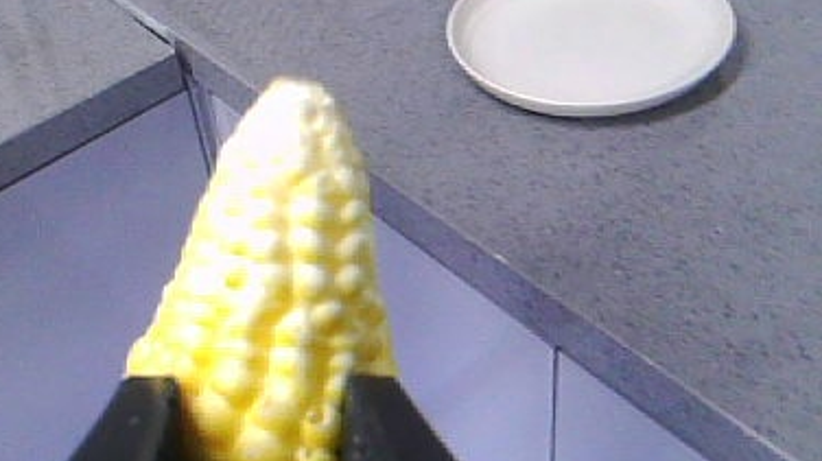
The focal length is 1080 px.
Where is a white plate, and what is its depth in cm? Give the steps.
Position in the image: (593, 29)
Endpoints: (447, 34), (737, 34)
Apparent size = 737 - 447 = 290 px
Actual size ~ 20.4 cm
Distance = focal length * actual size / apparent size = 1080 * 20.4 / 290 = 76.0 cm
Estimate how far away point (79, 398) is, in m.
1.101
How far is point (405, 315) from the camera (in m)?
0.844
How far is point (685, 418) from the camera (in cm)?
60.8
